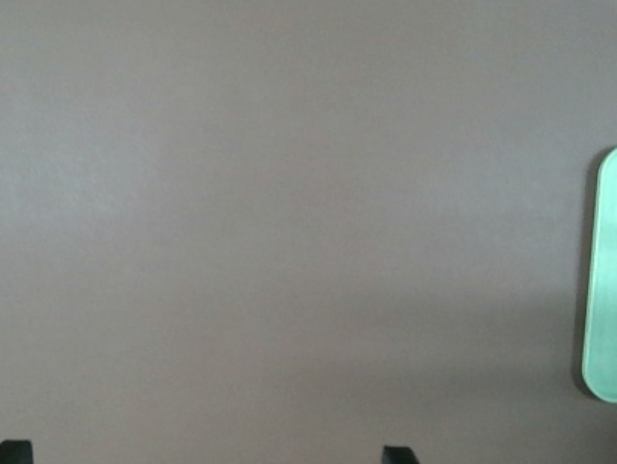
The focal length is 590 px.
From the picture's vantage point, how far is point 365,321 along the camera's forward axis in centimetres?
61.2

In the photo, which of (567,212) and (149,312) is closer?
(149,312)

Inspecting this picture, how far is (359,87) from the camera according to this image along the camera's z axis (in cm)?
61.3

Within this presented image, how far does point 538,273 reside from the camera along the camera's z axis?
63.6 centimetres

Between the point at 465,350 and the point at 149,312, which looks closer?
the point at 149,312

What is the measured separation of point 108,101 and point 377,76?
0.896 ft

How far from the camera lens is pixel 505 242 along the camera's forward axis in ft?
2.07

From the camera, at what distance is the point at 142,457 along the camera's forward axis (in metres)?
0.58

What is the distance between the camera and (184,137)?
0.59 meters

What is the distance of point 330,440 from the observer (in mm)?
606

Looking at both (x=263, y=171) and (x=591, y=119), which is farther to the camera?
(x=591, y=119)

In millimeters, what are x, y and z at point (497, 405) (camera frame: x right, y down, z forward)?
(196, 181, 629)

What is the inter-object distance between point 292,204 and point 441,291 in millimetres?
178

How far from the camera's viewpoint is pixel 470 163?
628 mm

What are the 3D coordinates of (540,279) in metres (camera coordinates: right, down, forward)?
(0.238, 0.050, 0.637)

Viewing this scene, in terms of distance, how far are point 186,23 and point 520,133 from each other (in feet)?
1.18

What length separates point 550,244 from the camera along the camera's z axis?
63.8 cm

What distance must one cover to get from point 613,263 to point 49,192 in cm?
58.4

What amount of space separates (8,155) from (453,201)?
0.46m

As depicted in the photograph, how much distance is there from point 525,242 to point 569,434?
0.681 ft

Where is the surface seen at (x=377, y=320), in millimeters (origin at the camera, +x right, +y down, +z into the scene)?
(70, 91, 614)
